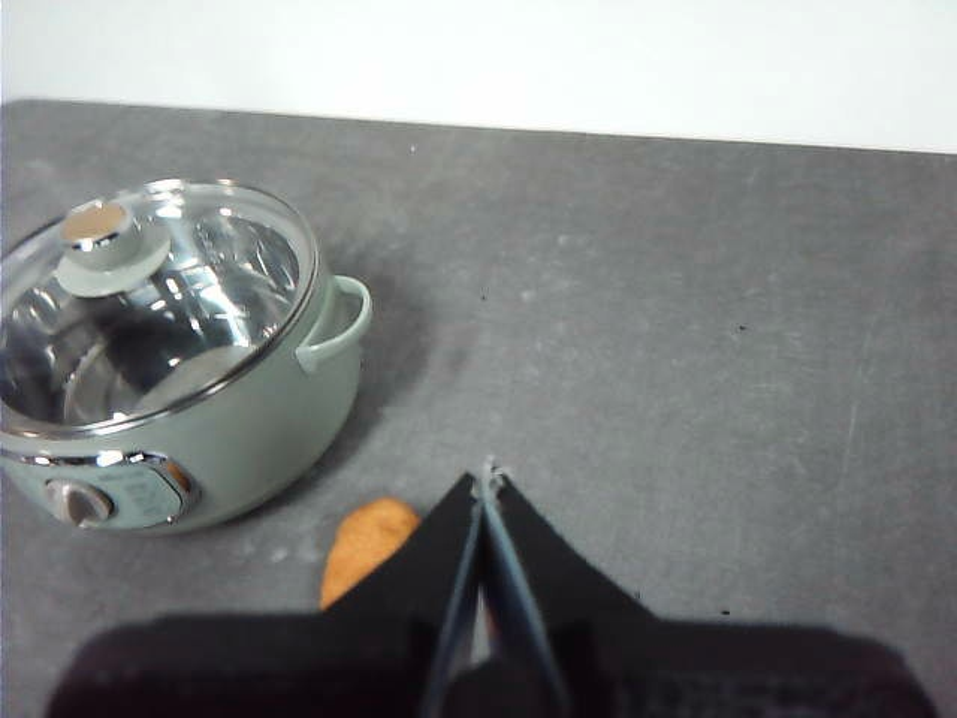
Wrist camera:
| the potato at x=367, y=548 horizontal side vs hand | left |
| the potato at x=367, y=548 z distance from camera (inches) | 15.8 |
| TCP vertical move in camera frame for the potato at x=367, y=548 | down |
